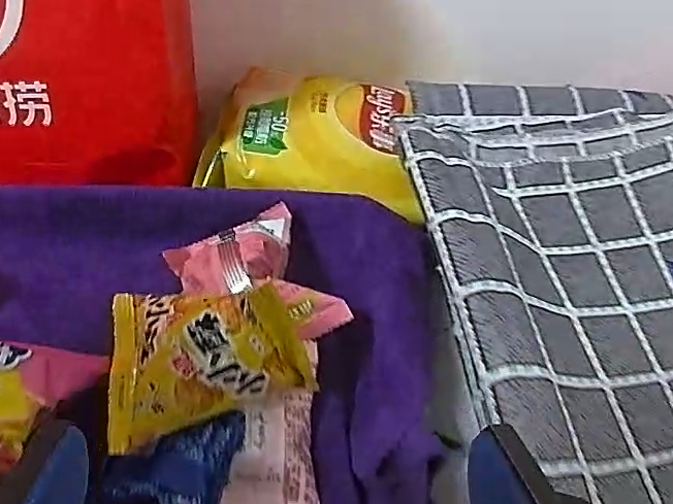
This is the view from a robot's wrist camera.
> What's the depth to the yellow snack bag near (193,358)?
~9.0 inches
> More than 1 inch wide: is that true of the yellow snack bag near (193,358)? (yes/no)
yes
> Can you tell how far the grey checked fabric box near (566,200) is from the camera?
~13.6 inches
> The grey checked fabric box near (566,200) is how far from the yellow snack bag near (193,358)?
~9.5 inches
